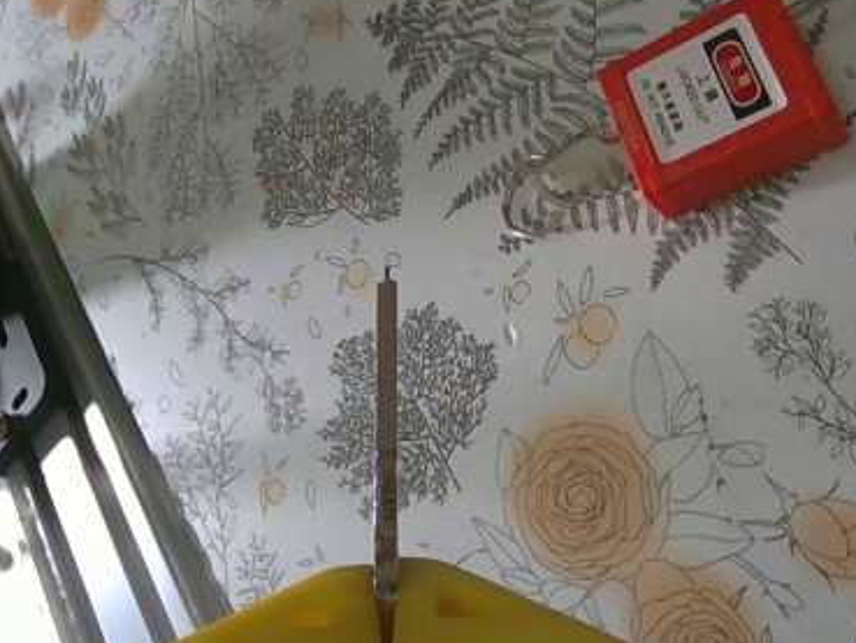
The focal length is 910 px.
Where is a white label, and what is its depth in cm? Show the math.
Pixel: (713, 84)
Opposite edges: (644, 117), (767, 58)
Size in the image = √((767 − 644)² + (117 − 58)²) = 136 px
Physical size ≈ 3.0 cm
Depth = focal length × physical size / size in the image = 910 × 3.0 / 136 = 20.1 cm
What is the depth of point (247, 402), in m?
0.298
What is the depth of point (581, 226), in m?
0.243
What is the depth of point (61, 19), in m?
0.431
